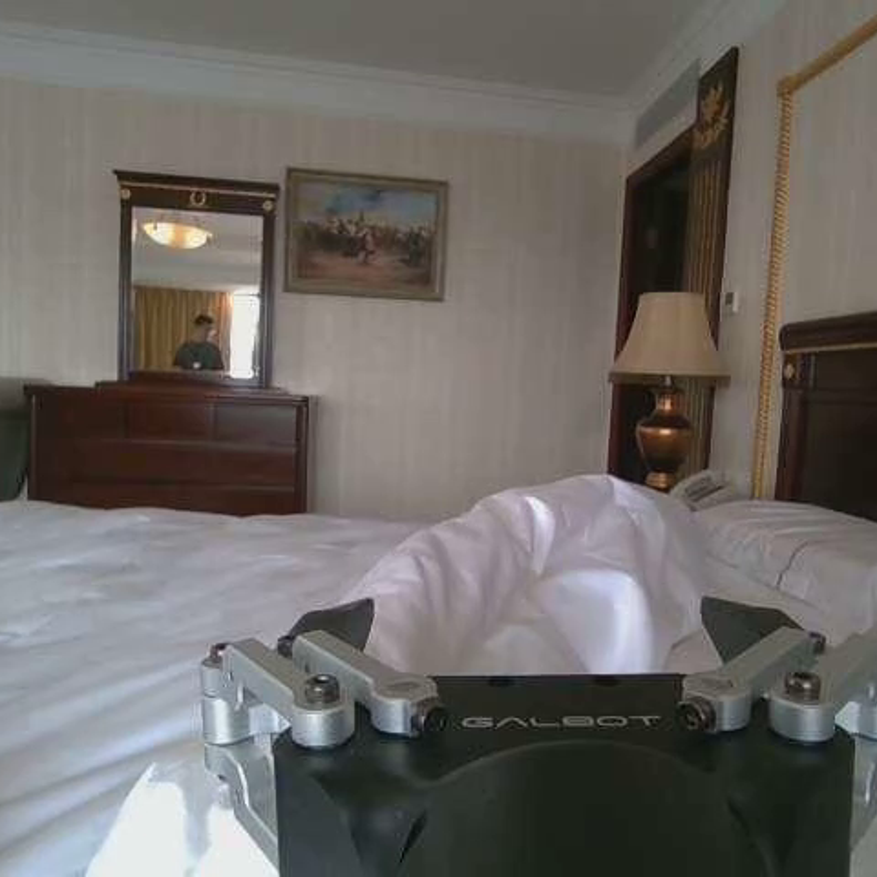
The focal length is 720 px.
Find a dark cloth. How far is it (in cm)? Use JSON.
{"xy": [198, 355], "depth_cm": 350.5}
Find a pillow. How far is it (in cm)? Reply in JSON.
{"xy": [868, 574], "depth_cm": 127.8}
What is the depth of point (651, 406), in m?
3.735
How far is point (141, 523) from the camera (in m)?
1.512
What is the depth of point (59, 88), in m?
3.314
